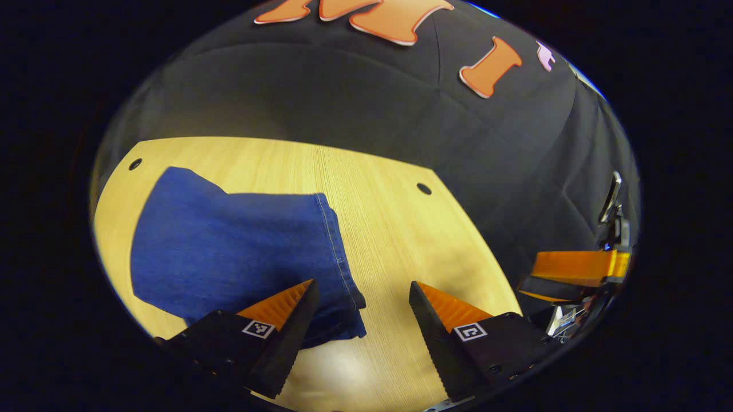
- pixel (328, 322) depth value: 18.2 centimeters
- pixel (397, 98) depth from viewpoint: 37.6 centimeters
- line length pixel (328, 322) to pixel (479, 261): 40.2 centimeters
